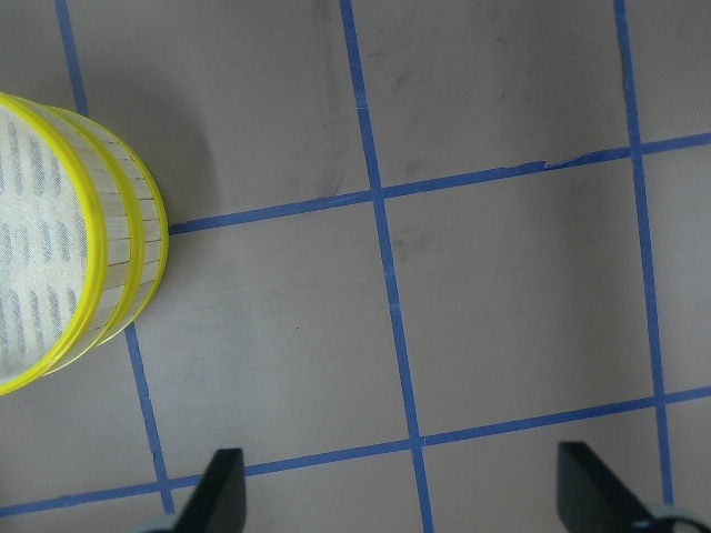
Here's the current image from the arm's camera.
Of the surface at [30, 355] and the surface at [142, 120], which lies nearer to the camera?
=> The surface at [30, 355]
Find the depth of the surface at [492, 133].
=> About 45.8 cm
Estimate the real-world distance between the surface at [358, 305] and the surface at [492, 133].
=> About 19.7 cm
Estimate the camera's range to the surface at [358, 305].
=> About 47.3 cm
Give me the depth of the surface at [668, 27].
=> About 45.1 cm
Say the depth of the surface at [384, 470].
=> About 49.3 cm
